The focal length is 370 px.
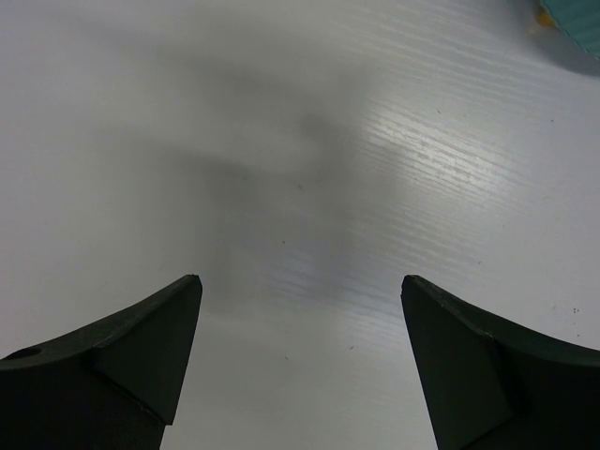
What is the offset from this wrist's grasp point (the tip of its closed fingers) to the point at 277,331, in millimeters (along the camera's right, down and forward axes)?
(-15, 41, 76)

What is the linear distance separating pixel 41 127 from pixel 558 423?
0.252 meters

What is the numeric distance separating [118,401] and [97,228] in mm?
160

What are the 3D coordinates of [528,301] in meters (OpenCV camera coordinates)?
(0.125, 0.041, 0.207)

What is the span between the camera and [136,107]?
0.194 m

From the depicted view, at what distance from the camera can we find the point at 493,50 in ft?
0.569

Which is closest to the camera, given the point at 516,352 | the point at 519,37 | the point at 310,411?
the point at 516,352

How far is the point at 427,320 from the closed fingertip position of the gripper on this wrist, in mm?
51

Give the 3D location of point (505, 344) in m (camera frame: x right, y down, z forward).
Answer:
(0.043, 0.025, 0.078)

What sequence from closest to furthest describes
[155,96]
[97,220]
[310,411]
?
[155,96]
[97,220]
[310,411]

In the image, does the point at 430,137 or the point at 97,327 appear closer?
the point at 97,327

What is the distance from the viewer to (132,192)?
20.8 cm

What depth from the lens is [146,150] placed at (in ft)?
0.658

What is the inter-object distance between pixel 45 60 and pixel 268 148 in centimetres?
12.6

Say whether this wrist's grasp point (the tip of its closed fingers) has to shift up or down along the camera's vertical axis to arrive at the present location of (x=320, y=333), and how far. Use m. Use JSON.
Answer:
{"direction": "down", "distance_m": 0.041}

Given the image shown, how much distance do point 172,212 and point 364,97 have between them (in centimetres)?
12.1

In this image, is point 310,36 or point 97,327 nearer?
point 97,327

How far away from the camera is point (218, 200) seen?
8.07 inches

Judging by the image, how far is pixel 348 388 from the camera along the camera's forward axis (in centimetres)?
23.3

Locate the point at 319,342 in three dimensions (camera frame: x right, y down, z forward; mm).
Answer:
(8, 69, 225)

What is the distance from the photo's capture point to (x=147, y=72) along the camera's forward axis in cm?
18.9

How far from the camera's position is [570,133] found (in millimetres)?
181

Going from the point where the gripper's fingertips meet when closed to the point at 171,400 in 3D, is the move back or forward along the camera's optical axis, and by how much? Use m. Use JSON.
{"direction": "back", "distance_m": 0.033}

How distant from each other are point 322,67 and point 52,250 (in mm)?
192

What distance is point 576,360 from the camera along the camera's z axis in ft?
0.211

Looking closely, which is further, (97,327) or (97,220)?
(97,220)

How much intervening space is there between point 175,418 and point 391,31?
270mm
